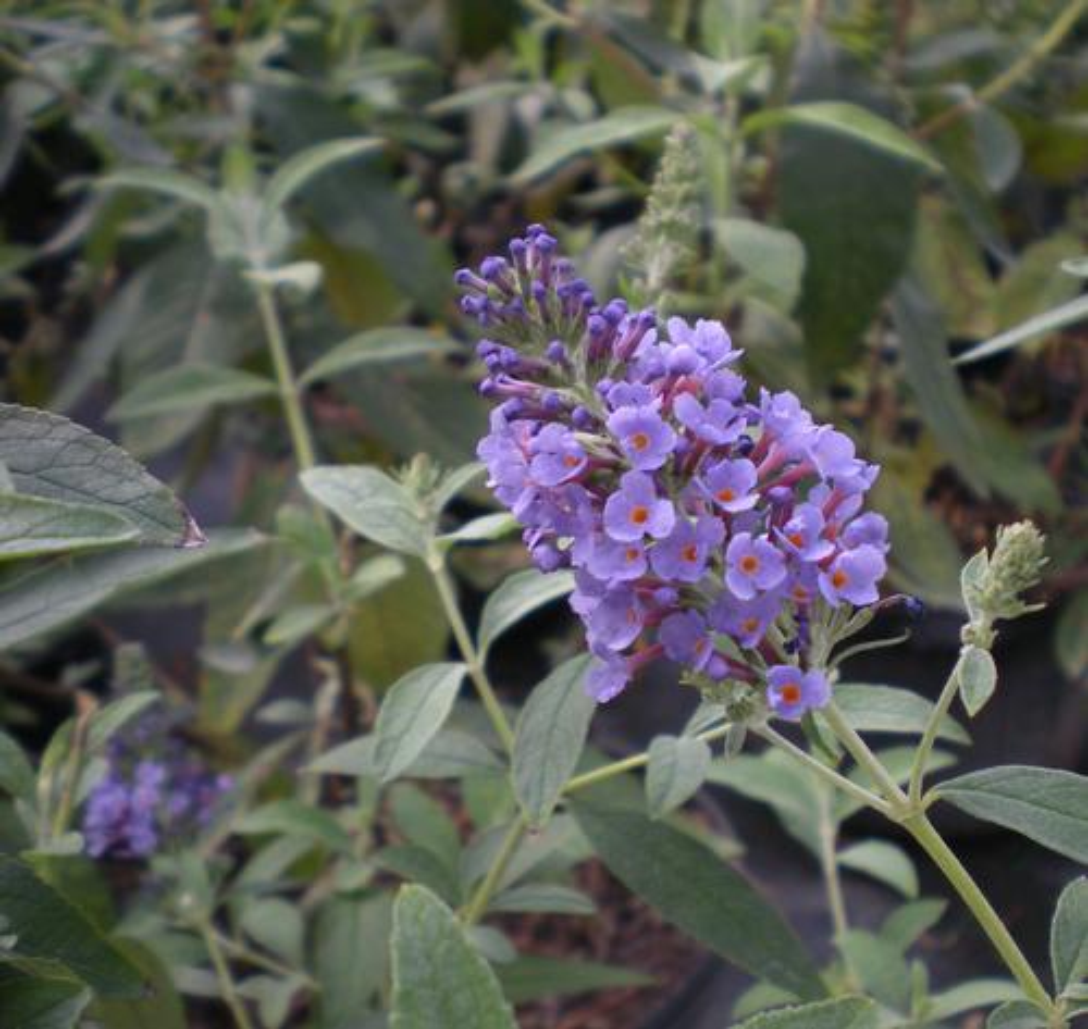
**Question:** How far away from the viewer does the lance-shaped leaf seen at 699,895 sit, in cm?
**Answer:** about 45.4 centimeters

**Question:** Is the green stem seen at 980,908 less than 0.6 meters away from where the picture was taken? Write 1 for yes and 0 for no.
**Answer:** 1

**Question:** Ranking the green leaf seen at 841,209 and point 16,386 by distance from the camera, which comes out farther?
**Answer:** point 16,386

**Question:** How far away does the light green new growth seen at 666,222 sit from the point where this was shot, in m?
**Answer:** about 0.459 meters

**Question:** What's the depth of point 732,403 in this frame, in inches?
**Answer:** about 14.8 inches

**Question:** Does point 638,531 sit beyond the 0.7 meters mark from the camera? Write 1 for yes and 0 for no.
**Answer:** 0

